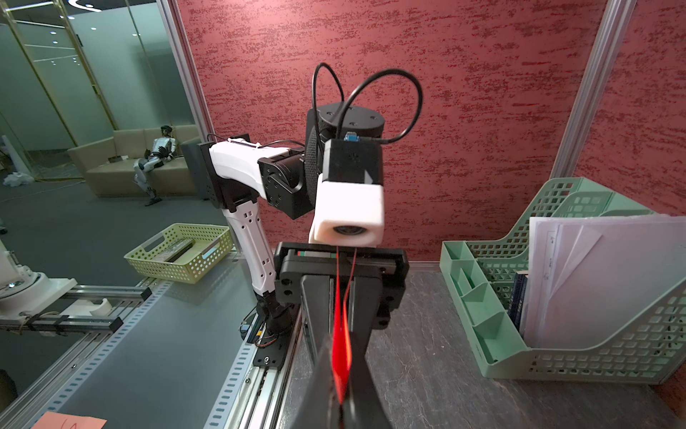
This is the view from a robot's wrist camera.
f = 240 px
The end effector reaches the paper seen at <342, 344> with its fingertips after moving 0.1 cm right, 1.4 cm up and 0.9 cm back.
